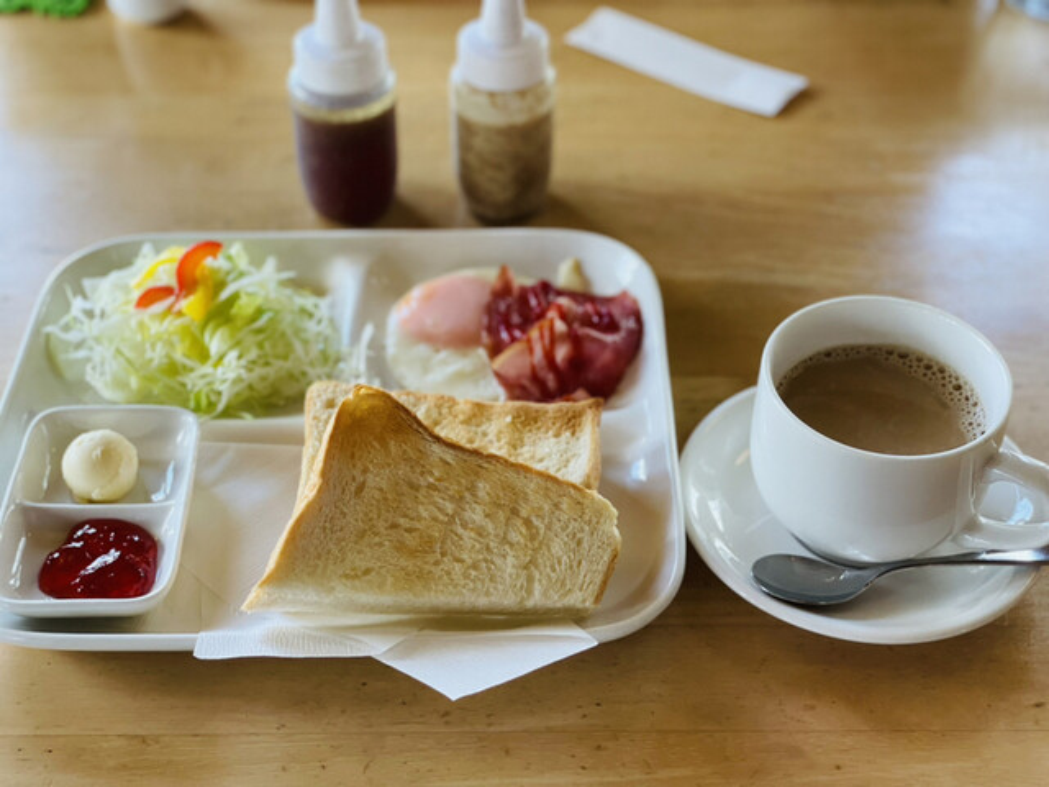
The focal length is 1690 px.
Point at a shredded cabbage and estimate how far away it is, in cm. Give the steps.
Pixel: (205, 351)
Edge pixels: (48, 335), (363, 348)
Size in the image = √((363 − 48)² + (348 − 335)²) = 315 px
Physical size ≈ 13.1 cm
Distance = focal length × physical size / size in the image = 1690 × 13.1 / 315 = 70.3 cm
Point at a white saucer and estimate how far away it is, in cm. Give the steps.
Pixel: (758, 533)
Edge pixels: (682, 477), (971, 628)
Size in the image = √((971 − 682)² + (628 − 477)²) = 326 px
Physical size ≈ 11.6 cm
Distance = focal length × physical size / size in the image = 1690 × 11.6 / 326 = 60.1 cm
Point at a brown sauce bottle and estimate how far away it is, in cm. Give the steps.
Pixel: (348, 158)
Edge pixels: (340, 110), (359, 225)
Size in the image = √((359 − 340)² + (225 − 110)²) = 117 px
Physical size ≈ 5.3 cm
Distance = focal length × physical size / size in the image = 1690 × 5.3 / 117 = 76.6 cm
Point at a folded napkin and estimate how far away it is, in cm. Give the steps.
Pixel: (399, 643)
Edge pixels: (189, 522), (520, 676)
Size in the image = √((520 − 189)² + (676 − 522)²) = 365 px
Physical size ≈ 12.7 cm
Distance = focal length × physical size / size in the image = 1690 × 12.7 / 365 = 58.8 cm
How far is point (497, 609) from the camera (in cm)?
59.0
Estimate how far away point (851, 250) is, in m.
0.789
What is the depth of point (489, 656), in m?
0.574
